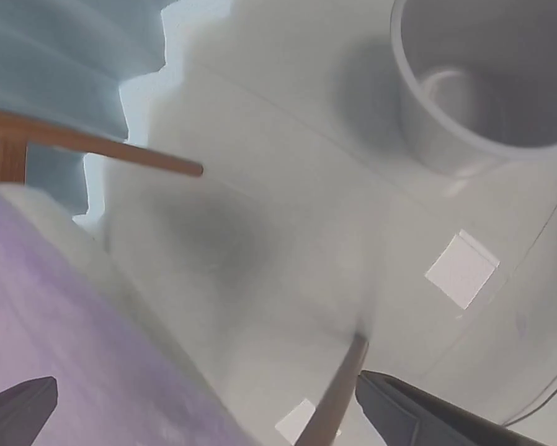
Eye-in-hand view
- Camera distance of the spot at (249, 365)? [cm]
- 56.6 centimetres
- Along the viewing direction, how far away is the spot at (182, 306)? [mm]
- 615 millimetres
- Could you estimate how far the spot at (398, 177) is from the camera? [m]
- 0.518 metres
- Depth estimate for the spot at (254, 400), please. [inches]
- 21.9 inches
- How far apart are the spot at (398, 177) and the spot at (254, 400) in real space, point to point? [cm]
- 46.4 centimetres
